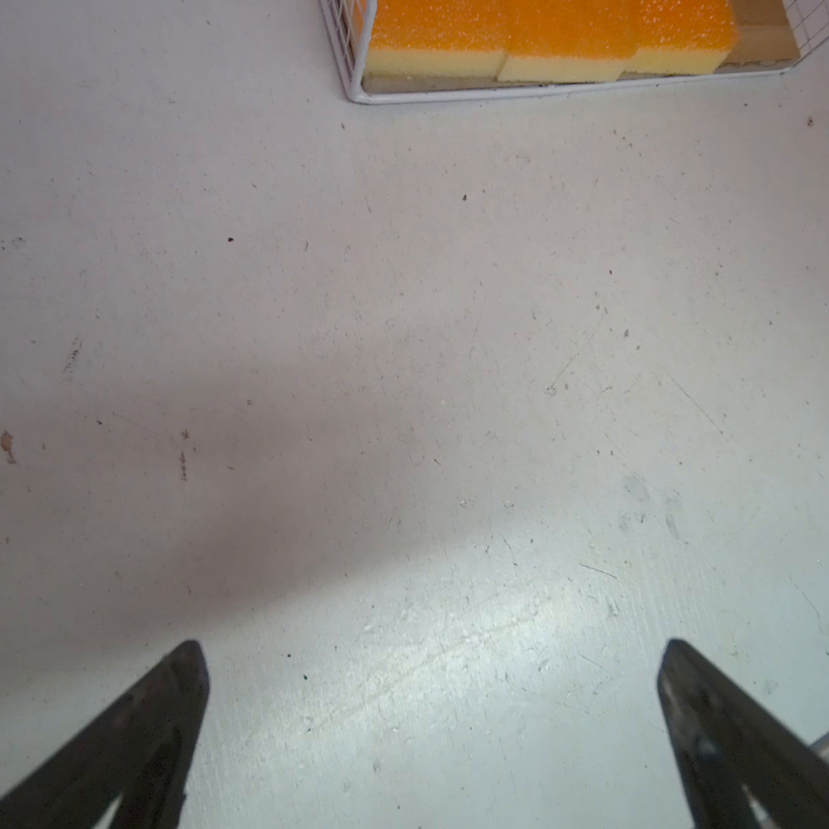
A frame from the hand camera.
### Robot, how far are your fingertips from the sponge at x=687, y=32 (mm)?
304

